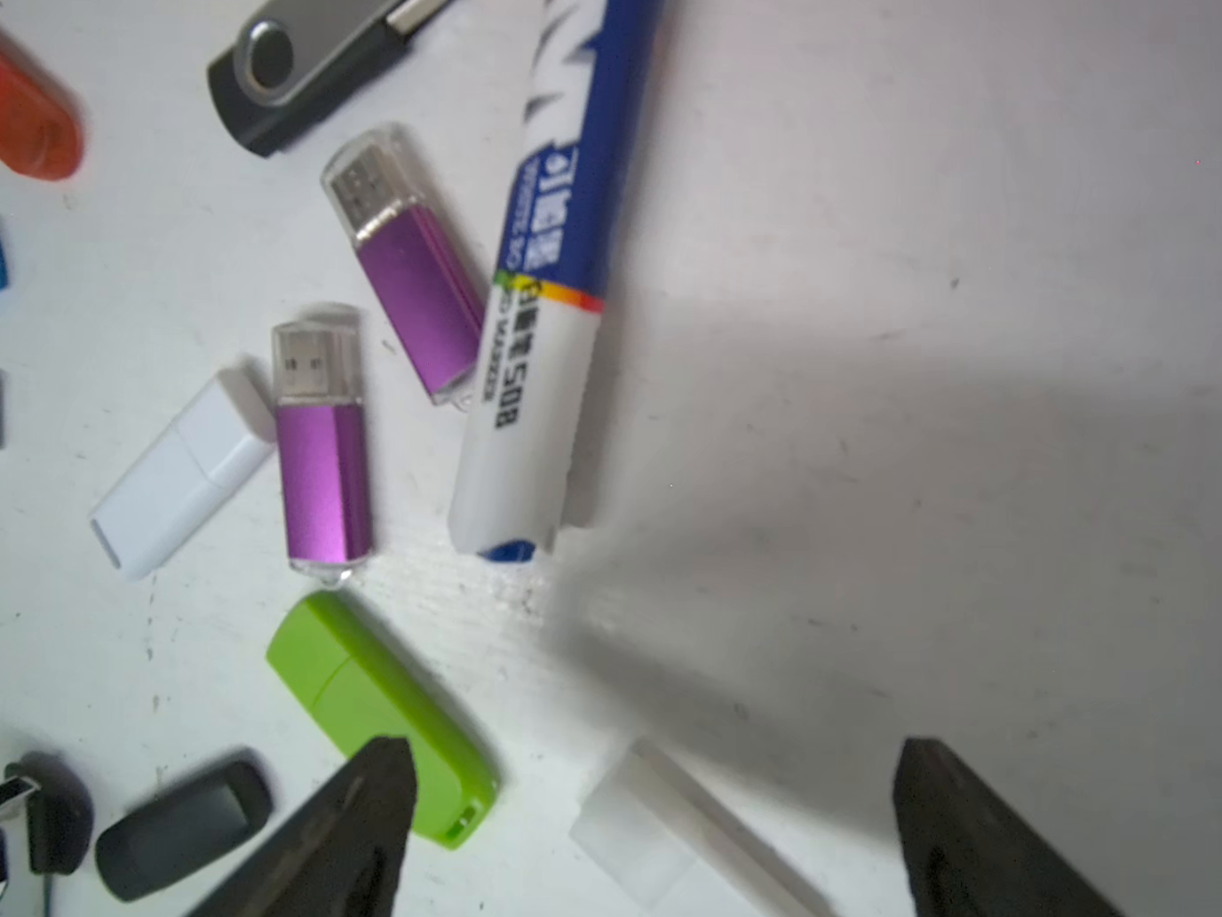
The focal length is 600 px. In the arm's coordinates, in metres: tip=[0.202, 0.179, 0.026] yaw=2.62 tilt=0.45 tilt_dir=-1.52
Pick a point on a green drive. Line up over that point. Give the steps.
Green drive: pixel (374, 697)
Going straight down, the gripper lands at: (666, 700)
Offset right in the image ~ -0.061 m
Offset up in the image ~ -0.004 m
Image right, in the arm's axes = (cos(yaw), sin(yaw)) = (cos(2.62), sin(2.62)) = (-0.867, 0.498)
Image up, in the arm's axes = (-sin(yaw), cos(yaw)) = (-0.498, -0.867)
Move = offset right * image right + offset up * image up = -0.061 * (-0.867, 0.498) + (-0.004) * (-0.498, -0.867) = (0.055, -0.027) m
Target = tip + move = (0.202, 0.179) + (0.055, -0.027) = (0.257, 0.152) m
Distance to move = sqrt(0.055**2 + (-0.027)**2) = 0.061 m
Already lined up (within 0.02 m)? 0.061 >= 0.02, so no
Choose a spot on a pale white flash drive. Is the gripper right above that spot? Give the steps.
Pale white flash drive: pixel (697, 843)
Going straight down, the gripper lands at: (666, 700)
Offset right in the image ~ 0.006 m
Offset up in the image ~ -0.025 m
Image right, in the arm's axes = (cos(yaw), sin(yaw)) = (cos(2.62), sin(2.62)) = (-0.867, 0.498)
Image up, in the arm's axes = (-sin(yaw), cos(yaw)) = (-0.498, -0.867)
Move = offset right * image right + offset up * image up = 0.006 * (-0.867, 0.498) + (-0.025) * (-0.498, -0.867) = (0.007, 0.025) m
Target = tip + move = (0.202, 0.179) + (0.007, 0.025) = (0.209, 0.204) m
Distance to move = sqrt(0.007**2 + 0.025**2) = 0.026 m
Lined up (within 0.02 m)? 0.026 >= 0.02, so no
